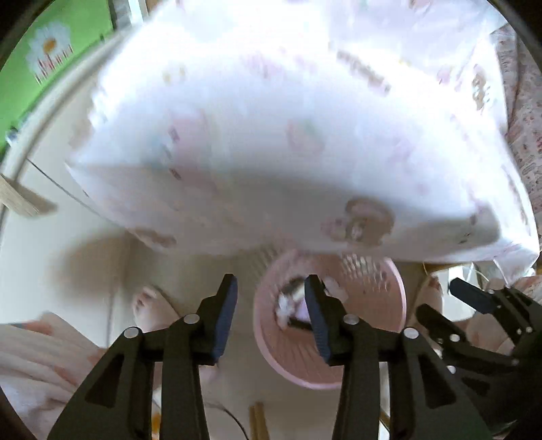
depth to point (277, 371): 23.7 cm
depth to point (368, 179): 9.6 cm
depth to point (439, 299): 43.2 cm
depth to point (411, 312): 46.0 cm
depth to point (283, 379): 40.6 cm
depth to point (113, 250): 41.8 cm
